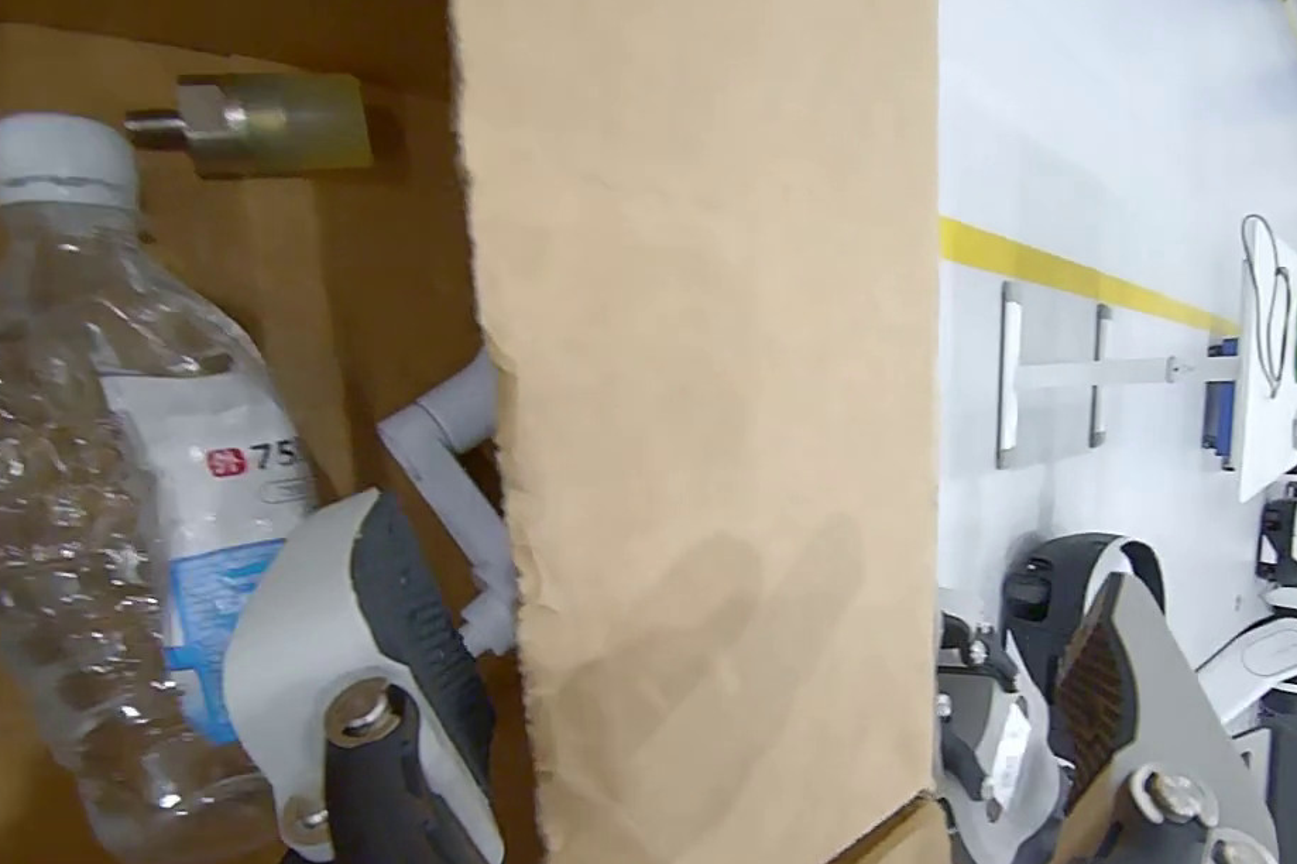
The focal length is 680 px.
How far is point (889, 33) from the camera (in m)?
0.148
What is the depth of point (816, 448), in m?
0.147
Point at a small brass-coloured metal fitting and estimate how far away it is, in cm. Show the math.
Position in the image: (266, 123)
Opposite edges: (247, 73), (249, 177)
Size in pixels = √((249 − 247)² + (177 − 73)²) = 104 px
Real size ≈ 2.7 cm
Distance from the camera = focal length × real size ÷ size in pixels = 680 × 2.7 ÷ 104 = 17.7 cm
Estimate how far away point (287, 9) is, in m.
0.154
